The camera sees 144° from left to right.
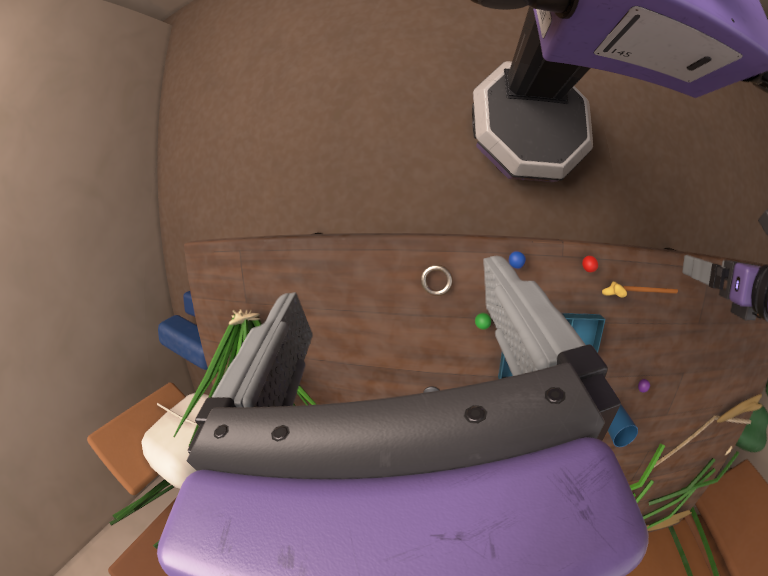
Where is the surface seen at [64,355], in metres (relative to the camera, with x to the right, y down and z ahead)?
(-1.903, 0.402, 1.064)

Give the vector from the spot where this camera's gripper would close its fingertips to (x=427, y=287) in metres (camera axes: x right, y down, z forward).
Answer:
(0.085, -0.007, 0.466)

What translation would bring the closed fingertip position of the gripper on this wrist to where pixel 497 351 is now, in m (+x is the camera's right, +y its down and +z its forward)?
(0.244, 0.133, 0.474)

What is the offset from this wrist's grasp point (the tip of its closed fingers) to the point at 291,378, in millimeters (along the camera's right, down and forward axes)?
(-45, 34, -27)

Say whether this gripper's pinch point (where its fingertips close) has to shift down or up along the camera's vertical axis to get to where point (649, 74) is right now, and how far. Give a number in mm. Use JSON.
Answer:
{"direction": "up", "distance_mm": 350}

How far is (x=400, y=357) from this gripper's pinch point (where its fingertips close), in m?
0.558

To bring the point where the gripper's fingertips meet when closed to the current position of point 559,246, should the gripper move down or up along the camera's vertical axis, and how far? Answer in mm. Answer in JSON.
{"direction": "up", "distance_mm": 89}

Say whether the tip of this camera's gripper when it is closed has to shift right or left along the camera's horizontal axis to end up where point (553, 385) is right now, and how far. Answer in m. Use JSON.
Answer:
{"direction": "right", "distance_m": 0.032}

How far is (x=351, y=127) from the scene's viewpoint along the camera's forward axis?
4.382ft

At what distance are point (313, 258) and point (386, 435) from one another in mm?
649

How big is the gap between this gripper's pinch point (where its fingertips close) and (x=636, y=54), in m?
0.495

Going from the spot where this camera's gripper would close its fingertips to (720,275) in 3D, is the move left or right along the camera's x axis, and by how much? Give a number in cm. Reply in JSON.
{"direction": "right", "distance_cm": 42.2}

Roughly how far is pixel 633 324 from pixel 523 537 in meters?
0.739

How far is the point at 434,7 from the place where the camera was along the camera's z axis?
105.3 centimetres

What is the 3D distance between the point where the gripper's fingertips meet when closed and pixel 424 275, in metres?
0.467

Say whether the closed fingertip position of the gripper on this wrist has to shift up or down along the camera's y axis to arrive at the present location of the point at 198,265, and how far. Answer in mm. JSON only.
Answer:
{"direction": "up", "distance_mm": 72}

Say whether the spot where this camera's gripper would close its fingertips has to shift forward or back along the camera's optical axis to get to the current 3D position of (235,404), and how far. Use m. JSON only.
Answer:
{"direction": "back", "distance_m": 0.066}

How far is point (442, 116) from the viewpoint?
122.3 cm

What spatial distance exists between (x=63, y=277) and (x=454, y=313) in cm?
208.0

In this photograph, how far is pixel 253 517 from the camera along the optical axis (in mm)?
42
